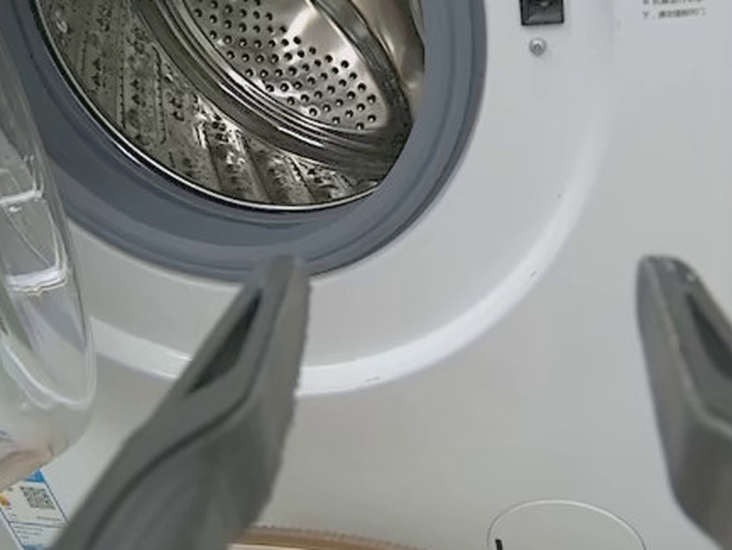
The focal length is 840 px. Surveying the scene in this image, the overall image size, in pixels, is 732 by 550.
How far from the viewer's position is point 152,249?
22.98 inches

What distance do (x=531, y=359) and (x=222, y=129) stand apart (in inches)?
18.79

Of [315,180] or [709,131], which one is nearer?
[709,131]

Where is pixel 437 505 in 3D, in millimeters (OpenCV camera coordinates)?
(50, 165, 612)

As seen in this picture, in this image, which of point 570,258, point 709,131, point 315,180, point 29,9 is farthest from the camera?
point 315,180

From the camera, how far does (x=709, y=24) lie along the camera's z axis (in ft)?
1.237

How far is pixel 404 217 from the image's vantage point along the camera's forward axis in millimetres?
507

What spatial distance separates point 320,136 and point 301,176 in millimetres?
76

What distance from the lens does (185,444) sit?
0.088 meters

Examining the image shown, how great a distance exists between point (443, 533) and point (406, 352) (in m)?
0.161

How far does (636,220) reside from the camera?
0.444 metres

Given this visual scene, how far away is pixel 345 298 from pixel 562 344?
5.62 inches

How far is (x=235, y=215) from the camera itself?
0.593m

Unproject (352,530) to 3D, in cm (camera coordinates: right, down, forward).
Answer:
(-1.0, 19.2, 65.1)

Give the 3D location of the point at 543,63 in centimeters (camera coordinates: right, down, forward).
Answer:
(9.2, -11.1, 43.2)

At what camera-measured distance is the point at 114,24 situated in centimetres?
85.0

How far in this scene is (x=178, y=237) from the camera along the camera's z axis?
1.906 ft

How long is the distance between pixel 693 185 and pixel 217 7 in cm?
60.0

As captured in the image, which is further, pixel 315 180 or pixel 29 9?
pixel 315 180

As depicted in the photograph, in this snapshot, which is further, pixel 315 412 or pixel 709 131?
pixel 315 412

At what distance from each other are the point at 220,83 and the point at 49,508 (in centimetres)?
44.7

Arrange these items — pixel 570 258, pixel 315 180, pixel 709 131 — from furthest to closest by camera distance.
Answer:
pixel 315 180, pixel 570 258, pixel 709 131

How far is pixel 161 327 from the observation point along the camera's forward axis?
0.612 meters
